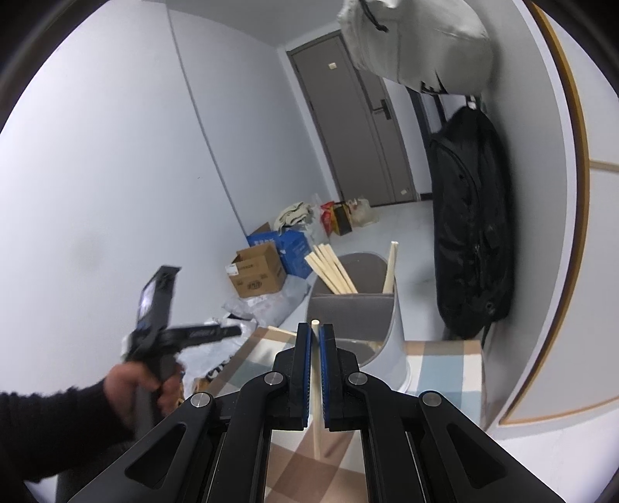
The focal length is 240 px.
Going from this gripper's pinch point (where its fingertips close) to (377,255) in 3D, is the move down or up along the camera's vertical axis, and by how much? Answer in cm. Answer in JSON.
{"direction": "up", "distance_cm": 5.1}

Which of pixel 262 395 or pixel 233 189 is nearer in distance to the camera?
pixel 262 395

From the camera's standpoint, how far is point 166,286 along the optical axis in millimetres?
257

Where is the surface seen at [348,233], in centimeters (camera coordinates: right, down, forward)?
(27.3, -28.8, 196.3)

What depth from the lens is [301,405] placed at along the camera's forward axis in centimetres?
6.8

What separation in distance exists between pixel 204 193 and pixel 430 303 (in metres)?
1.28

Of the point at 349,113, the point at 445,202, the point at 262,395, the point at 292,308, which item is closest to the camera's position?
the point at 262,395

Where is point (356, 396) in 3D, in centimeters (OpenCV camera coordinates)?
(1.4, 4.3, 7.1)

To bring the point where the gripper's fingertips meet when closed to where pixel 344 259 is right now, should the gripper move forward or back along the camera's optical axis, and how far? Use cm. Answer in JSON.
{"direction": "forward", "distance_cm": 15.9}

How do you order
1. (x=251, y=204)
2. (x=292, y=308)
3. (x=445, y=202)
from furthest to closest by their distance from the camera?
(x=251, y=204), (x=292, y=308), (x=445, y=202)

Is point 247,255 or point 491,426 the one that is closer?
point 491,426

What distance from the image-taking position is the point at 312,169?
2.24 meters

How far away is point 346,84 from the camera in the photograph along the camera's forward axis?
5.995ft

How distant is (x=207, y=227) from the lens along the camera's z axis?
1.20 metres

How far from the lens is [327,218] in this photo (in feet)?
6.48

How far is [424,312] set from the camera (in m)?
0.94

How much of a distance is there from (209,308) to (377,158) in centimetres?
203.2

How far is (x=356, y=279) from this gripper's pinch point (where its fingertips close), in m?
0.17

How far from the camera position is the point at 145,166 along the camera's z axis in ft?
2.81

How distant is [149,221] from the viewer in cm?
89.9

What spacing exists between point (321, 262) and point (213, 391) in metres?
0.31

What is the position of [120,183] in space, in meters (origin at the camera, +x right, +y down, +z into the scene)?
(-0.878, -0.380, 0.751)

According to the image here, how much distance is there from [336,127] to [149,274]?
7.068 feet

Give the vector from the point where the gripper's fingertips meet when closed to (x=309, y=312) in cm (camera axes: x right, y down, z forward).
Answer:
(-0.9, 1.7, 15.4)

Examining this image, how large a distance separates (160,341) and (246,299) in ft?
3.51

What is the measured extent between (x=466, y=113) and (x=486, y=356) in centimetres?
63.6

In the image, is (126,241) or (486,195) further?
(126,241)
